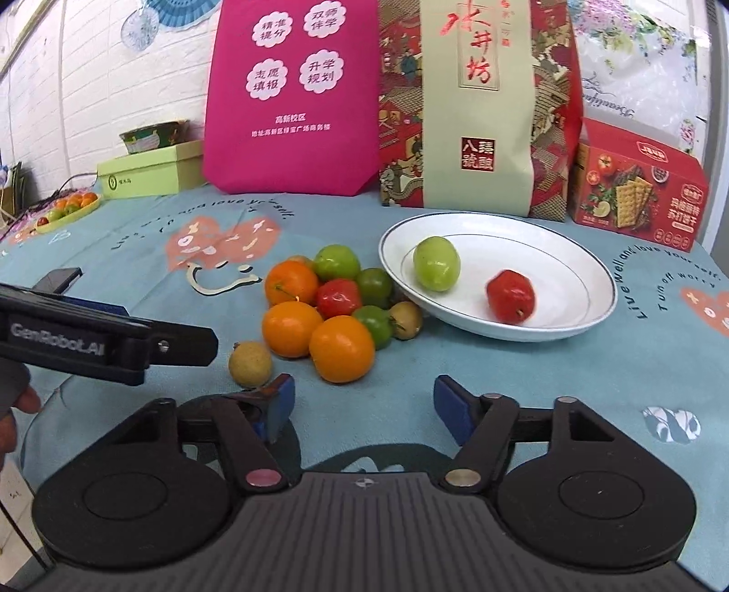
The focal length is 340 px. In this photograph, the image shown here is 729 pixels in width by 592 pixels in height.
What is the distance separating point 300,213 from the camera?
41.2 cm

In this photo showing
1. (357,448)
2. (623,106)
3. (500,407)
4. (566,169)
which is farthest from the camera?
(623,106)

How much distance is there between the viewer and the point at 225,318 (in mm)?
232

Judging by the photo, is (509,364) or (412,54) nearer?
(509,364)

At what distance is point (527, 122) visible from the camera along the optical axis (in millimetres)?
336

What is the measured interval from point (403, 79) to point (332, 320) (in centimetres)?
32.8

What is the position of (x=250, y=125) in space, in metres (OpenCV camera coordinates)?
(-0.177, -0.262, 0.452)

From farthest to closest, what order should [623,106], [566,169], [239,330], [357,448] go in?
[623,106], [566,169], [239,330], [357,448]

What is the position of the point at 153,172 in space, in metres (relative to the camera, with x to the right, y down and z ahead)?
(-0.402, -0.235, 0.521)

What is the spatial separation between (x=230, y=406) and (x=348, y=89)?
0.45 m

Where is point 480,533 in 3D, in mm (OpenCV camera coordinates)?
(18, 37, 41)

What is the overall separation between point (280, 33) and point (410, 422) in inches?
21.91

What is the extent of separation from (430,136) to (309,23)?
0.909 feet

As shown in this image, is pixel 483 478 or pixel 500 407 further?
pixel 500 407

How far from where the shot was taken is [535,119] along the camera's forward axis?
1.105 feet

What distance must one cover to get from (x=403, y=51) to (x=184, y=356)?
39.7 centimetres

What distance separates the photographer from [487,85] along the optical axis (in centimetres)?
32.0

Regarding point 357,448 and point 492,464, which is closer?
point 492,464

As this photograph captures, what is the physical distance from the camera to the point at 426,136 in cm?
37.6

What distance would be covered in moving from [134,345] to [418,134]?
1.261ft

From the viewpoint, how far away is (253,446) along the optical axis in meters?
0.07

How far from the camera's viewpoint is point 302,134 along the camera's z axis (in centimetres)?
44.3

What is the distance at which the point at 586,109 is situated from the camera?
42.2 centimetres
